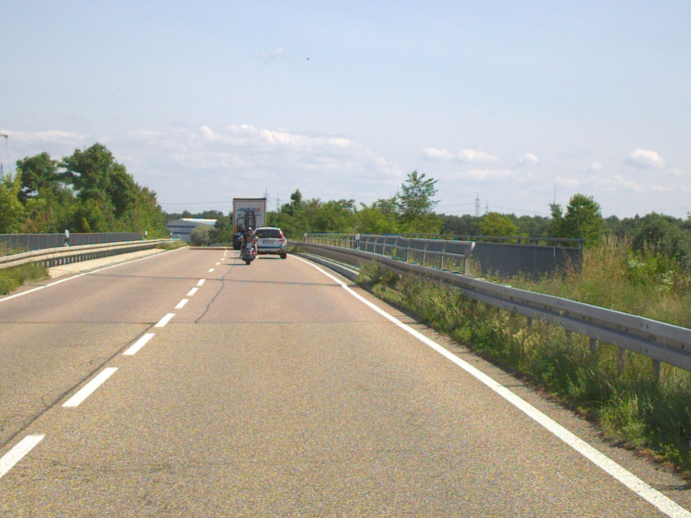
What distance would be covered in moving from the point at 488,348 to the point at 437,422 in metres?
7.16

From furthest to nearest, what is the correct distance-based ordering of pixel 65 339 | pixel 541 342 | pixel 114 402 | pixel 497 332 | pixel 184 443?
pixel 65 339
pixel 497 332
pixel 541 342
pixel 114 402
pixel 184 443

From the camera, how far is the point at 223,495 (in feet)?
32.3

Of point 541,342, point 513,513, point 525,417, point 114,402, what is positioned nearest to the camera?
point 513,513

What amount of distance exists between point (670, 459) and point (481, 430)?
2274 mm

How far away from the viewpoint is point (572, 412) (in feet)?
46.0

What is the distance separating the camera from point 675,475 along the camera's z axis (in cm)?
1049

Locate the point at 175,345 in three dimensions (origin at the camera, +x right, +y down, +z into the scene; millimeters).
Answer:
(-2214, 1125, 22131)

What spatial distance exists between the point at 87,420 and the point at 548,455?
4.02 metres

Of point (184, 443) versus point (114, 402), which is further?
point (114, 402)

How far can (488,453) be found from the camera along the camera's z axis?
11.6m

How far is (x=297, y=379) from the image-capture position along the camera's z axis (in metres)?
17.1

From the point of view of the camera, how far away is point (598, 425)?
43.2 feet

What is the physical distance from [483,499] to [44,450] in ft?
11.5

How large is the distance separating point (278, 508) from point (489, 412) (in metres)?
4.94

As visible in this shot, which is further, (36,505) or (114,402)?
(114,402)

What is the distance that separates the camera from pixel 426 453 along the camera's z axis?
11537 mm

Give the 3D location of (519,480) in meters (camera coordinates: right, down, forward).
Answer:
(1.06, 1.34, 10.34)

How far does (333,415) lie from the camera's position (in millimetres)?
13968

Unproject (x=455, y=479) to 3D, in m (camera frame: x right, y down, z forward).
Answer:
(0.68, 1.35, 10.41)

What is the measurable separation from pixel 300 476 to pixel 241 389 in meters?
5.60

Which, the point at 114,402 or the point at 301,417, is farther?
the point at 114,402

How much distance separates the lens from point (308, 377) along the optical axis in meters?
17.4
